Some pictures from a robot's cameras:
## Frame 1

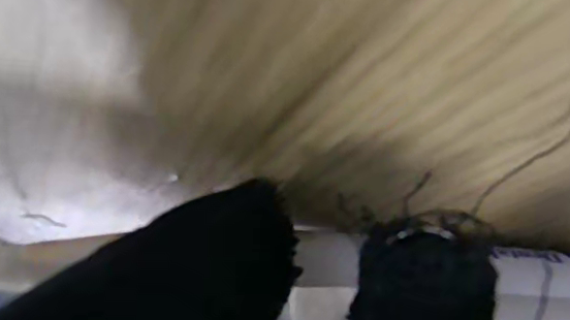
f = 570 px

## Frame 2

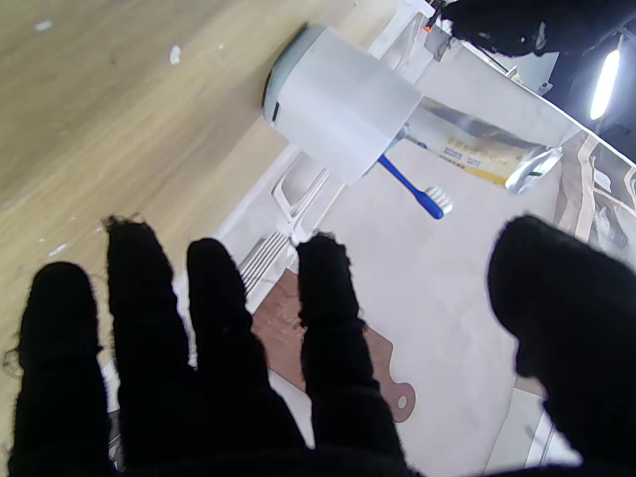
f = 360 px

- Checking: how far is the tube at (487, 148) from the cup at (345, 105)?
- 0.116 meters
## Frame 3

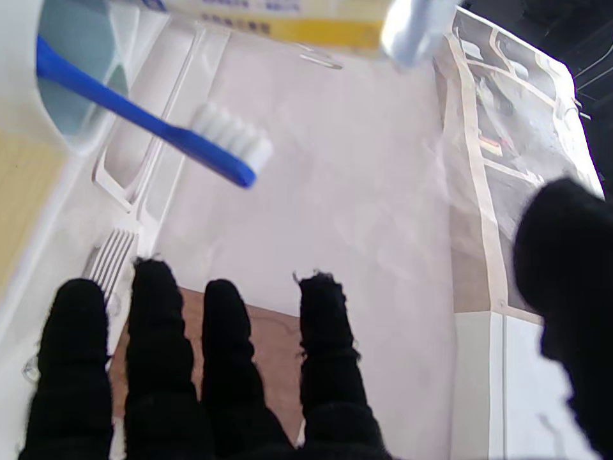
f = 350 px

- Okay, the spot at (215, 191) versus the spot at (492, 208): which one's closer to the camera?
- The spot at (215, 191)
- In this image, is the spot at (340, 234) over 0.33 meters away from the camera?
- Yes
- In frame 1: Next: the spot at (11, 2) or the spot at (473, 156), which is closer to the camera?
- The spot at (11, 2)
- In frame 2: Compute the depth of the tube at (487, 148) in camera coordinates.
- 0.299 meters
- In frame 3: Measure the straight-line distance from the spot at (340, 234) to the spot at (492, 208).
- 0.342 meters
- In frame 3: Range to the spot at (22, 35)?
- 0.086 meters
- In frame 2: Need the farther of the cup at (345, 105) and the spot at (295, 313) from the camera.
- The spot at (295, 313)
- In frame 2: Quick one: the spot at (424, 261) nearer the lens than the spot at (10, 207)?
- No
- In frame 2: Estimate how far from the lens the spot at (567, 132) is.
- 1.115 meters
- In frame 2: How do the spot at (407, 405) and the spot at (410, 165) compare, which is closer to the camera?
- The spot at (407, 405)
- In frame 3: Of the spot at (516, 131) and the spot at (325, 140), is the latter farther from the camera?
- No
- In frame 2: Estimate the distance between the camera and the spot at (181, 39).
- 0.151 meters
